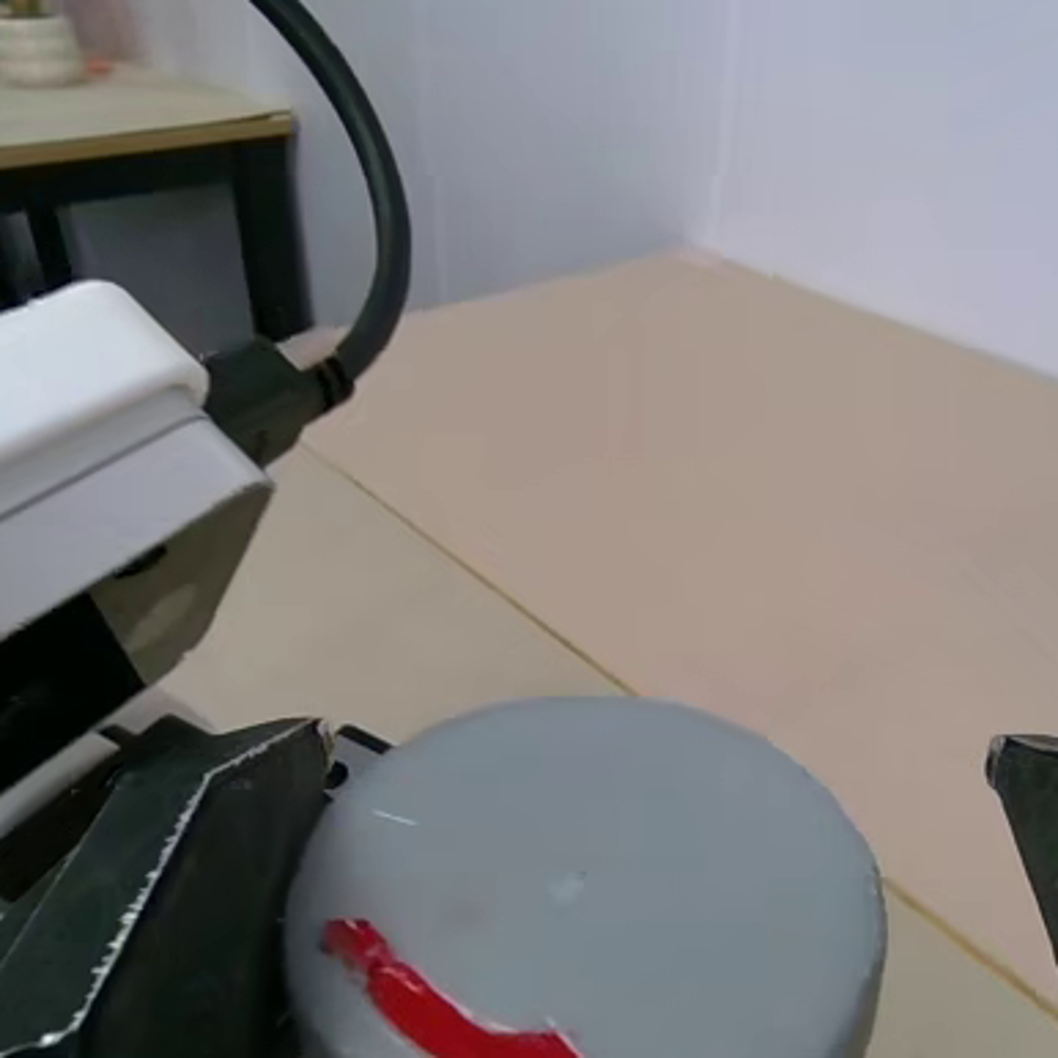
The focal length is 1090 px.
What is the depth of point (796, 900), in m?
0.082
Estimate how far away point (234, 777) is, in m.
0.080
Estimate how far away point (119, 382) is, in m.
0.105
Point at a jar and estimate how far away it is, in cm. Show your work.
Location: (587, 919)
Endpoints: (295, 890), (865, 1050)
Apparent size = sqrt((865 - 295)^2 + (1050 - 890)^2) = 592 px
True size: about 4.6 cm
Distance = focal length * true size / apparent size = 1090 * 4.6 / 592 = 8.5 cm
